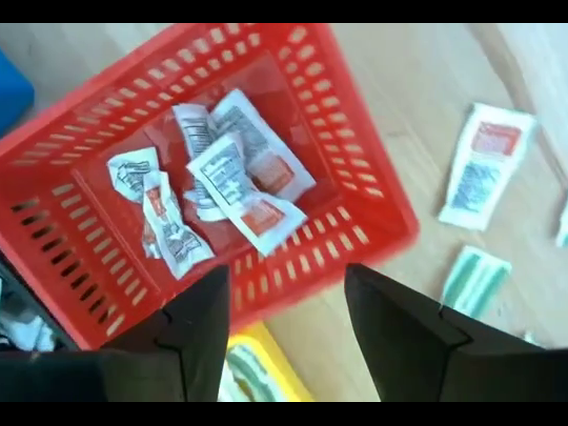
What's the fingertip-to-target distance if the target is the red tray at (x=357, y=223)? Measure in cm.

6.3

